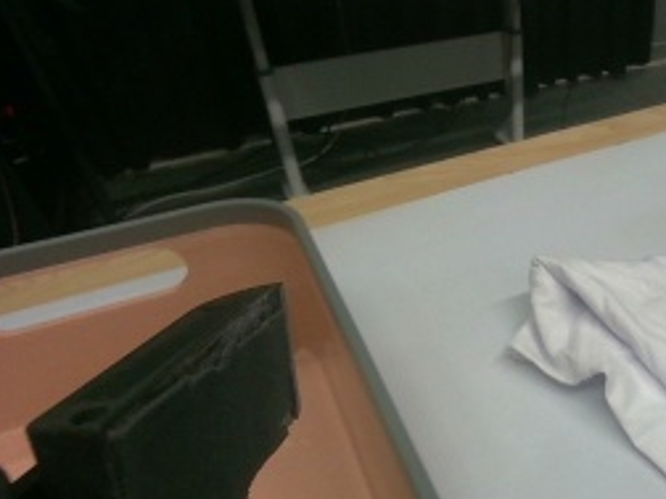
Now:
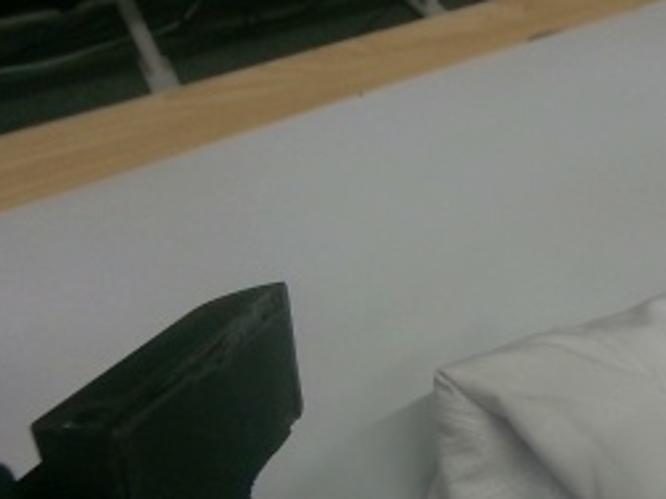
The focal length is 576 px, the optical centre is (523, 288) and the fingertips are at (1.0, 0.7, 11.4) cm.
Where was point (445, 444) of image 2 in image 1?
[534, 291]
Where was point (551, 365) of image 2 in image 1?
[594, 268]
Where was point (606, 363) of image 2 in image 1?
[623, 274]
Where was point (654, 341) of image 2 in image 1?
[651, 270]
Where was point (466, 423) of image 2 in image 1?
[545, 282]
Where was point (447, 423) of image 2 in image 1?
[536, 281]
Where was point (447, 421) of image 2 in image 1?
[536, 280]
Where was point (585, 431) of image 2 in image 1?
[606, 293]
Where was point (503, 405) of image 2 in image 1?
[565, 272]
